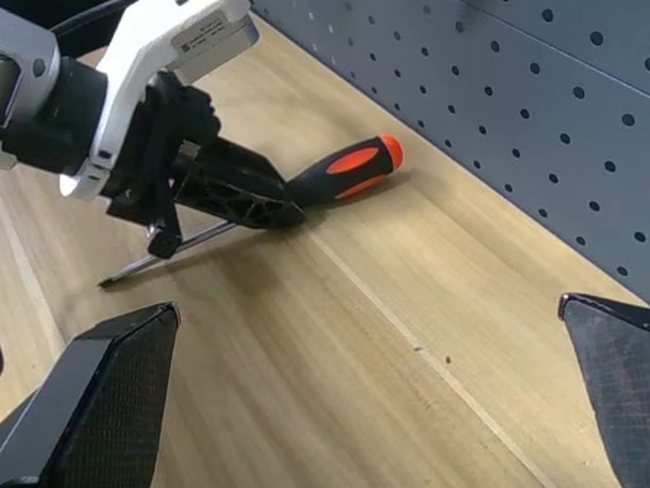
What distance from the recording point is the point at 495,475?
0.814 feet

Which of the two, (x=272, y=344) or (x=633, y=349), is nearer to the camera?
(x=633, y=349)

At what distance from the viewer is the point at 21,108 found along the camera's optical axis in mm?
246

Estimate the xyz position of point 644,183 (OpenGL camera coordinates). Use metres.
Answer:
(0.150, 0.028, -0.272)

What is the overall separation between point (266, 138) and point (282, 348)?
0.595 feet

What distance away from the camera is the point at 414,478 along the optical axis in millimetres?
253

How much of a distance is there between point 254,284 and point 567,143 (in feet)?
0.606

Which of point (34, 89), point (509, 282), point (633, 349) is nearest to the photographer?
point (633, 349)

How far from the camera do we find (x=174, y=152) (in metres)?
0.280

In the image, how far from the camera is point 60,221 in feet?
1.299

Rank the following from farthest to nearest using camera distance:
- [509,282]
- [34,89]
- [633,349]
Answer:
1. [509,282]
2. [34,89]
3. [633,349]

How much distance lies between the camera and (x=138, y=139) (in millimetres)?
267

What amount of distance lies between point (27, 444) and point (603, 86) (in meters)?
0.273

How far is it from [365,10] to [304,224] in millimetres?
150

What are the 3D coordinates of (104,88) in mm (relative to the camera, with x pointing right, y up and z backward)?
(-100, 71, -260)

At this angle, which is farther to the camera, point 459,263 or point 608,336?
point 459,263

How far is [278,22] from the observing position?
1.646 ft

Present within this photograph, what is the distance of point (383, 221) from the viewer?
1.157 ft

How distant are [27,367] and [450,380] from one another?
232 millimetres

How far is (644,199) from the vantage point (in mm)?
277

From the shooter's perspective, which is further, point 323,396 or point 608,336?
point 323,396

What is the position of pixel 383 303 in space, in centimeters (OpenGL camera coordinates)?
(3.2, -3.2, -31.5)

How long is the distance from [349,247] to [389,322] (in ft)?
0.187
